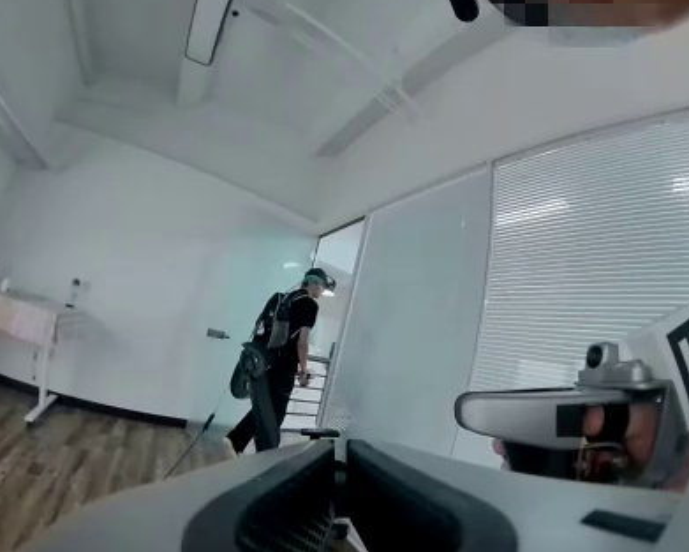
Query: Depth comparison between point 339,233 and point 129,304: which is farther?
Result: Point 339,233.
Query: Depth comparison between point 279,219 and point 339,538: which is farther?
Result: Point 279,219.
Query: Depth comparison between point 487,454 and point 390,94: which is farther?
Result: Point 390,94.
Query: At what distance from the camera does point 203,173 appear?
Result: 2.47 m.
